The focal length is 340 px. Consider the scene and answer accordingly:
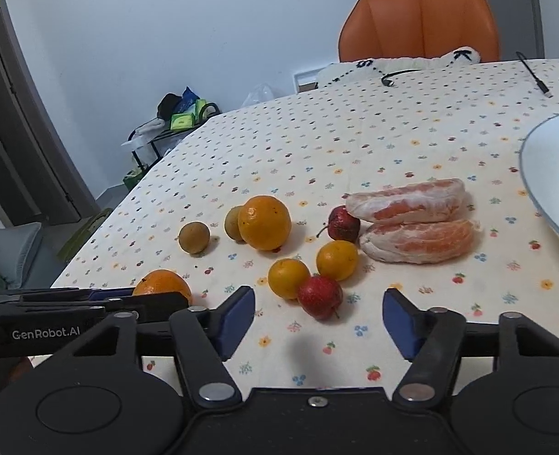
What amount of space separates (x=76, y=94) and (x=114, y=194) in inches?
35.90

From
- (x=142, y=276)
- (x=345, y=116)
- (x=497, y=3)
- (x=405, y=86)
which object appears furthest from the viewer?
(x=497, y=3)

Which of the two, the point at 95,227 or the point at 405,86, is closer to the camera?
the point at 405,86

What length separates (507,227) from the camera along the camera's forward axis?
18.6 centimetres

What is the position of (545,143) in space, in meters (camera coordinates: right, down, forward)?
(0.188, -0.059, 0.184)

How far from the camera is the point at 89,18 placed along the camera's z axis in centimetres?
173.3

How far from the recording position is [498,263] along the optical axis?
0.554 feet

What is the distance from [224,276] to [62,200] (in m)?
3.071

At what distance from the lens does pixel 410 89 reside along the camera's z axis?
43.3cm

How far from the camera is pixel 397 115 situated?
37.4cm

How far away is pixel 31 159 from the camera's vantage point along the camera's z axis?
2415 millimetres

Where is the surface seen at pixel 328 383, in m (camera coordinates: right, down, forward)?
(0.023, 0.077, 0.156)

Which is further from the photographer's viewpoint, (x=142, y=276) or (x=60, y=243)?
(x=60, y=243)

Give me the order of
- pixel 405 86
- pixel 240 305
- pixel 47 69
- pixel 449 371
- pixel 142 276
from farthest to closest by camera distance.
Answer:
pixel 47 69 > pixel 405 86 > pixel 142 276 > pixel 240 305 > pixel 449 371

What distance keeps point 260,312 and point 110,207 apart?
2784mm

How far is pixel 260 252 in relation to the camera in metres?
0.258

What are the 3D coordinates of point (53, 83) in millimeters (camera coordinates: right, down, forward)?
(-1869, -1114, 2136)

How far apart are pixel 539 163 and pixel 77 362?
0.834ft

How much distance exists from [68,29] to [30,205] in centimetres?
187.0

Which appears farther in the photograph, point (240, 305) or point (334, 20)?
point (334, 20)

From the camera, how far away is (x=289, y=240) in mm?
257

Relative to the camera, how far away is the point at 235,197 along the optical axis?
34.2cm

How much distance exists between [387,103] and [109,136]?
2462 millimetres
